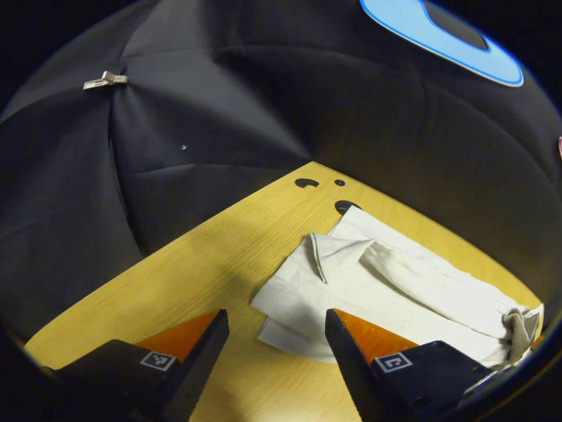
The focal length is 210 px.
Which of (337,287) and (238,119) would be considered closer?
(337,287)

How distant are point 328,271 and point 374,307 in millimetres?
69

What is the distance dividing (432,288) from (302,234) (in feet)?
0.648

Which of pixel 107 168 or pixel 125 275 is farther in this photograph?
pixel 107 168

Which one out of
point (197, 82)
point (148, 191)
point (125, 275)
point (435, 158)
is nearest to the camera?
point (125, 275)

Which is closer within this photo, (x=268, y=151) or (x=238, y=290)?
(x=238, y=290)

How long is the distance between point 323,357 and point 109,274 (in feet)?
2.139

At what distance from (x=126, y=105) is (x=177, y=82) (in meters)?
0.134

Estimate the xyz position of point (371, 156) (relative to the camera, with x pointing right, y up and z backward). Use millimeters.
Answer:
(176, 124, -365)

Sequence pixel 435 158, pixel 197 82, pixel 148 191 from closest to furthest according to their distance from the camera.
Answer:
pixel 435 158 < pixel 197 82 < pixel 148 191

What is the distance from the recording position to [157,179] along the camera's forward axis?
0.446 metres

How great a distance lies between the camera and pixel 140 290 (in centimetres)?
15.7

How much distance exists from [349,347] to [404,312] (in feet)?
0.469

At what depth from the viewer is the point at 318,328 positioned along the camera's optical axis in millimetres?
155

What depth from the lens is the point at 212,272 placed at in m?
0.197

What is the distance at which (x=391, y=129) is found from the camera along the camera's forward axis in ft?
0.967

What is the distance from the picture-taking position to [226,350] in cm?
13.0

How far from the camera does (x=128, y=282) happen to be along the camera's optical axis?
0.526ft

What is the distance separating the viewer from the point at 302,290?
188 millimetres

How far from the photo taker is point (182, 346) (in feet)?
0.250

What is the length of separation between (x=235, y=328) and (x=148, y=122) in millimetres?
487

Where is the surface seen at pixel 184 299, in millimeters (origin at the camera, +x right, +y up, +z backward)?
(-92, -94, -163)

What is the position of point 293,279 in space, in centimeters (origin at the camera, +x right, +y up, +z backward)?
(1.3, -7.9, -19.9)
